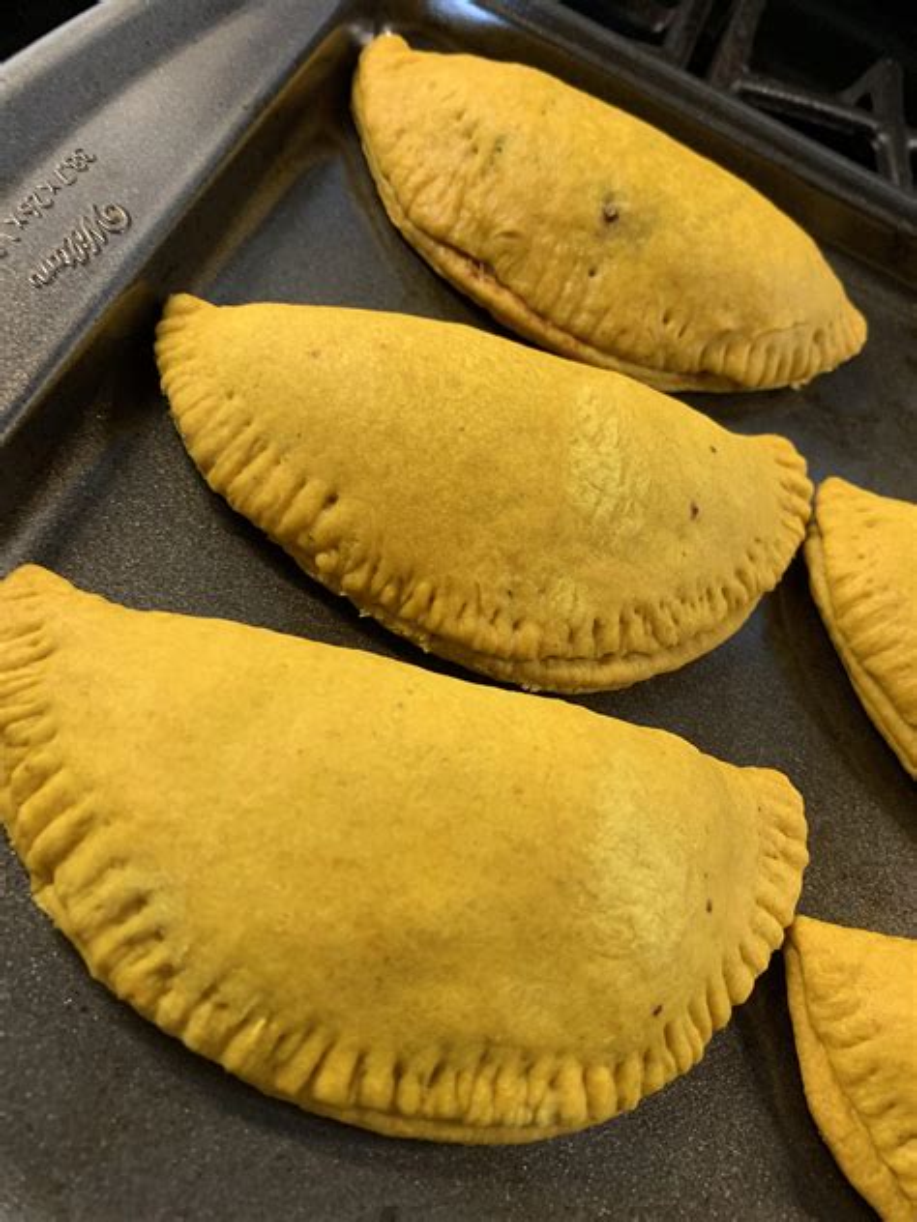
How long is the half-moon shaped pastry at <482, 488> at its longest point in centimeters?
=> 14.0 centimetres.
